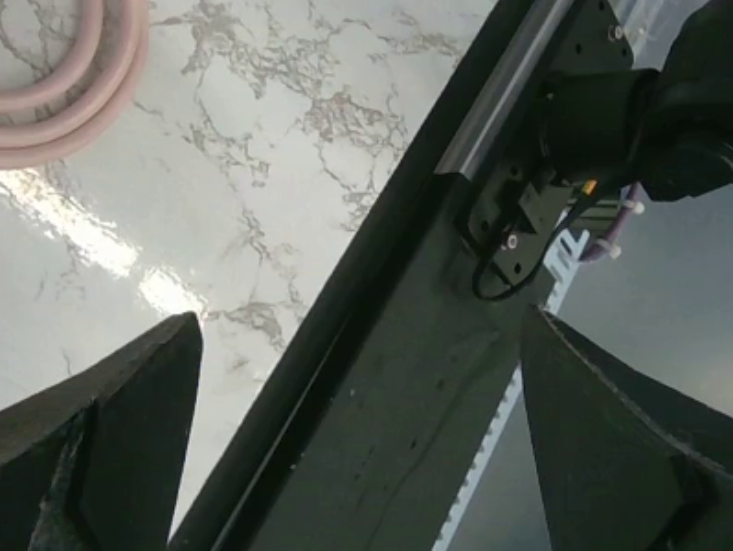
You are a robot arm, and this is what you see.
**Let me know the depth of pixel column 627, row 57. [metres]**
0.480 m

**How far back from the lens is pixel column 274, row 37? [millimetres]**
303 mm

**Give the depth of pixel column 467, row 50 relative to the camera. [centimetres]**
38.9 cm

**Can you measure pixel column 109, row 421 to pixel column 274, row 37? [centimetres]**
23.9 cm

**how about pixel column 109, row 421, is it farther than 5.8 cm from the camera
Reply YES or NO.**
YES

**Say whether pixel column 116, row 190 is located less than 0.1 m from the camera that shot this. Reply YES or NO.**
NO

